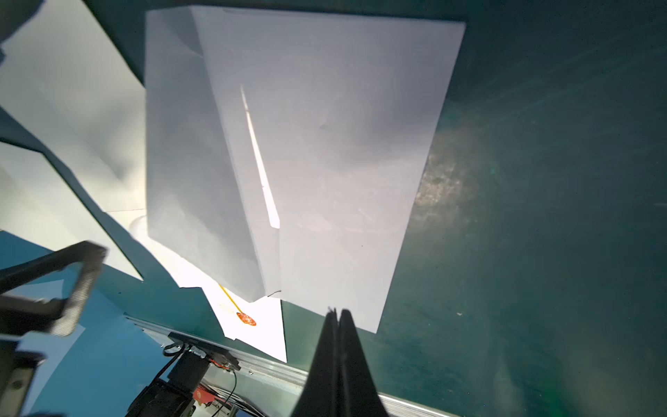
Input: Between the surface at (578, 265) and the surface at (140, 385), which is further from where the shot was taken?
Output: The surface at (140, 385).
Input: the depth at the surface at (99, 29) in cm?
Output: 12.7cm.
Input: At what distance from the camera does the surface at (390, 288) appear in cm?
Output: 17.1cm.
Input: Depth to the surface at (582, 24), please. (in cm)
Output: 6.9cm.
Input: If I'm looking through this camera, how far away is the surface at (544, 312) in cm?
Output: 13.7cm.
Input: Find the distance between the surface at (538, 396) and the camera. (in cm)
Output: 18.8cm.
